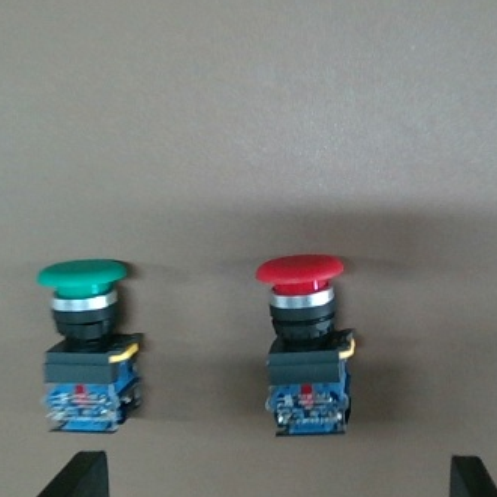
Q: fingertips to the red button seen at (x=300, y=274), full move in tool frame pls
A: Right 0.2 cm / up 4.3 cm / forward 8.9 cm.
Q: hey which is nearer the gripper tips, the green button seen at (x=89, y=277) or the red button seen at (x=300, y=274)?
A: The red button.
